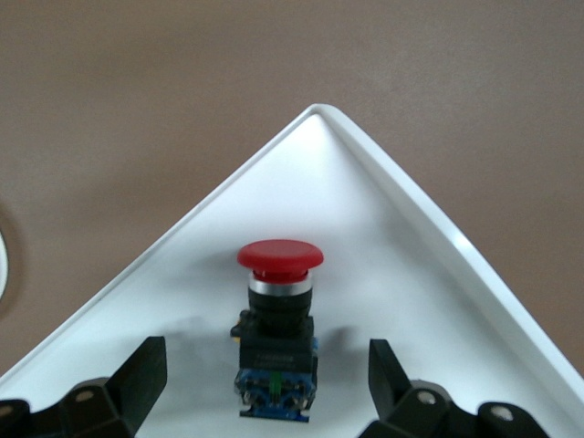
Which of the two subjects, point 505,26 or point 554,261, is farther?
point 554,261

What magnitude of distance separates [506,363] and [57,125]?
40.5cm

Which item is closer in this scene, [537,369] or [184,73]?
[537,369]

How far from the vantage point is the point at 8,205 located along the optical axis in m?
0.344

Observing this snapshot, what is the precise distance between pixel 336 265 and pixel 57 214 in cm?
30.0

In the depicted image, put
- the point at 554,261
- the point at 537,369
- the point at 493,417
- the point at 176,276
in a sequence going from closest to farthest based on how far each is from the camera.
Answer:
the point at 493,417, the point at 176,276, the point at 537,369, the point at 554,261

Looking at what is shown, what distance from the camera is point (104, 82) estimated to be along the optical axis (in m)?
0.321

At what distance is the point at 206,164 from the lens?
12.74 inches

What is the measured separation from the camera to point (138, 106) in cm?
32.2

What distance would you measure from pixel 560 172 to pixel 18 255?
512 millimetres

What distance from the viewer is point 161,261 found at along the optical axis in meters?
0.179

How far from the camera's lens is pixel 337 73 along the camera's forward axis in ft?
1.000

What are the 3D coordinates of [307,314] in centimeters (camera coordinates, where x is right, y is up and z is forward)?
(0.7, -4.6, 17.1)

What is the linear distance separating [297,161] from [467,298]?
11.8 cm

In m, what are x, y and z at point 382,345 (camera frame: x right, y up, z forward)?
(0.035, -0.049, 0.137)

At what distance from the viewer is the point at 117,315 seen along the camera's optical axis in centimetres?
18.4

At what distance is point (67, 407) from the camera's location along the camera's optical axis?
0.333ft

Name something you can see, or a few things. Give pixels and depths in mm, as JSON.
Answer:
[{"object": "drawer", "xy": [392, 229], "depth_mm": 180}, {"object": "button", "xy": [278, 315], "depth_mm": 162}]
